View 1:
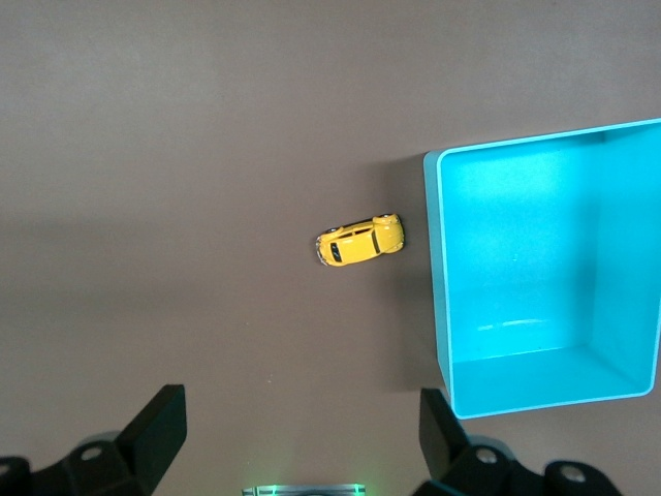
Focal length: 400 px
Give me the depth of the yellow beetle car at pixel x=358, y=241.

About 48.4 cm from the camera.

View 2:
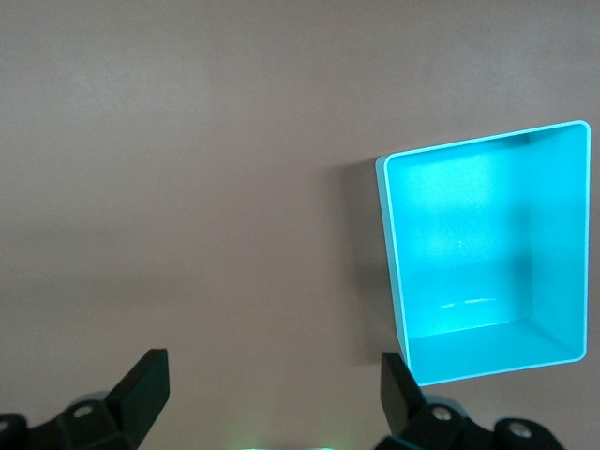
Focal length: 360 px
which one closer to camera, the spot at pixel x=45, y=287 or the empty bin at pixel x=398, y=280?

The empty bin at pixel x=398, y=280 is nearer.

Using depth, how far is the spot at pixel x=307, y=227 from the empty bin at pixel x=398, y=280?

Best guess: 15.3 cm.

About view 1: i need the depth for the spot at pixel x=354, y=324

About 55.2 cm.

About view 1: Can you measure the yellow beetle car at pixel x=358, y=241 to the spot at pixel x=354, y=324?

13.3 cm

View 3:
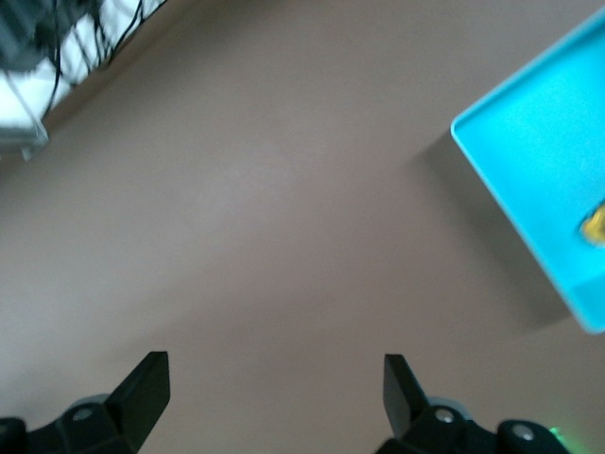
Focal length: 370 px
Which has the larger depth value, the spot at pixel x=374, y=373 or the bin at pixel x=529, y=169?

The spot at pixel x=374, y=373 is more distant.

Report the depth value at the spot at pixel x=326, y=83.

I'd say 55.6 cm.

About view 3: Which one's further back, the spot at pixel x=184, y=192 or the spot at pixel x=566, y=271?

The spot at pixel x=184, y=192, it's more distant.

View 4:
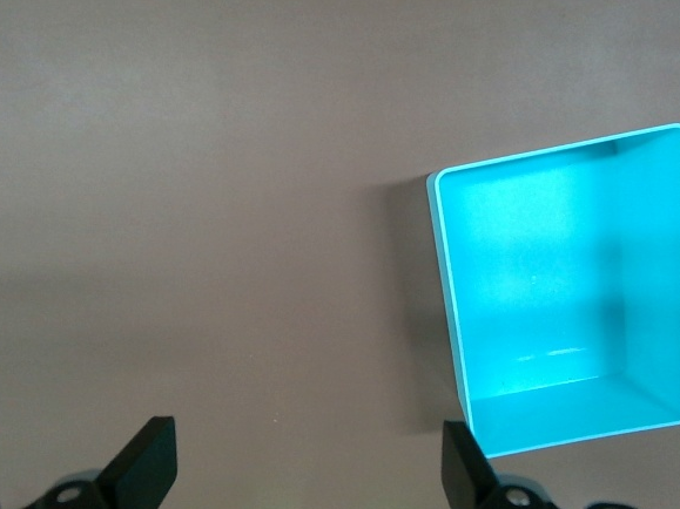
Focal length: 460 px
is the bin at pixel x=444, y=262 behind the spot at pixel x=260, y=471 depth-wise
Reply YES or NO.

NO

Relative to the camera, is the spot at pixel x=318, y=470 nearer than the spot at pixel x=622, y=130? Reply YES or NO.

NO

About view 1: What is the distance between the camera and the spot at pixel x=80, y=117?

Estimated at 46.1 cm.

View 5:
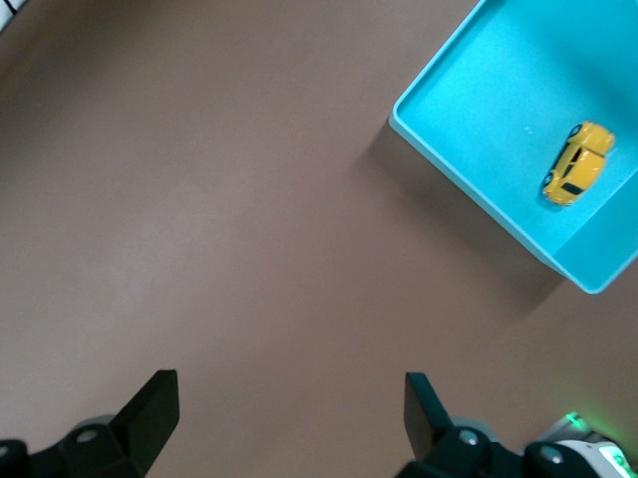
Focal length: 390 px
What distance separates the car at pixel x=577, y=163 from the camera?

That's 47.7 cm.

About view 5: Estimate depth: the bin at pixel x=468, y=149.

Roughly 50.8 cm from the viewpoint.

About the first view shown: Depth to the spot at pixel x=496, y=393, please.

It's 51.1 cm away.

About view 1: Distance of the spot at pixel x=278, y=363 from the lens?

That's 56.7 cm.

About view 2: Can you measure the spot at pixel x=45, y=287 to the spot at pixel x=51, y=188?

I get 15.9 cm.

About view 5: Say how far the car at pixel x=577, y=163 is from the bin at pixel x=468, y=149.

Approximately 13.2 cm.

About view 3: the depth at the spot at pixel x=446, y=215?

I'd estimate 56.0 cm.

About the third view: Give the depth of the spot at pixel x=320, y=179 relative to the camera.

59.5 cm.

